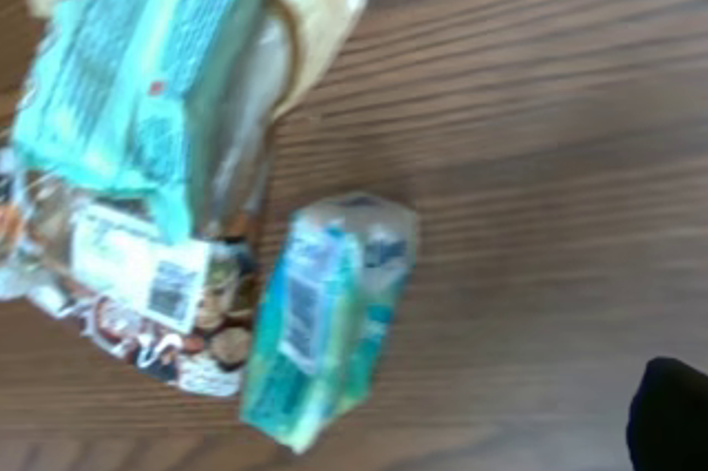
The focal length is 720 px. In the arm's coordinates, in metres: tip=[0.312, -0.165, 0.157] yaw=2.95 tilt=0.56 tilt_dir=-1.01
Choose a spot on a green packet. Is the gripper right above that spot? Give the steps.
Green packet: at (350, 246)
Going straight down, the gripper lands at: (461, 213)
Gap right in the image ≈ -0.023 m
Gap up in the image ≈ -0.003 m
Image right, in the arm's axes = (cos(yaw), sin(yaw)) = (cos(2.95), sin(2.95)) = (-0.982, 0.190)
Image up, in the arm's axes = (-sin(yaw), cos(yaw)) = (-0.190, -0.982)
Move = gap right * image right + gap up * image up = -0.023 * (-0.982, 0.190) + (-0.003) * (-0.190, -0.982) = (0.023, -0.001) m
New position = tip + move = (0.312, -0.165) + (0.023, -0.001) = (0.335, -0.166) m
Length of the move = sqrt(0.023^2 + (-0.001)^2) = 0.023 m
Lined up (within 0.02 m)? 0.023 >= 0.02, so no
